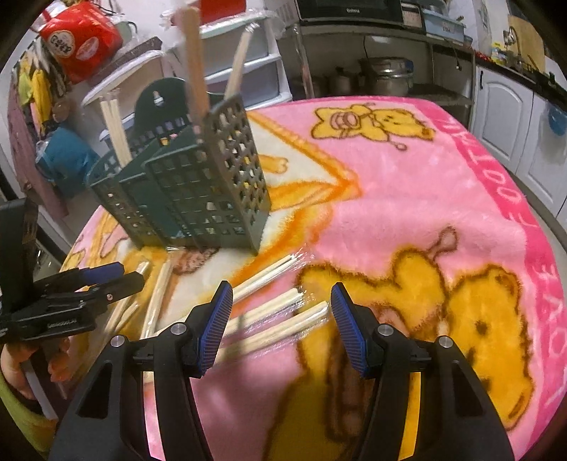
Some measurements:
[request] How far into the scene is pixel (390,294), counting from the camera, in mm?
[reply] about 137 mm
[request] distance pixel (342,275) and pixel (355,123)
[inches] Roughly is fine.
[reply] about 11 in
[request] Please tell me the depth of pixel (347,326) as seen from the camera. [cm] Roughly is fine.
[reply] about 9 cm
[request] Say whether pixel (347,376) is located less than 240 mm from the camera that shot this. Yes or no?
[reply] yes
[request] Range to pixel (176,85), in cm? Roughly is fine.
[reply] about 15 cm
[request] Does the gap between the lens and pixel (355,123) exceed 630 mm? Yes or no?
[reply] no
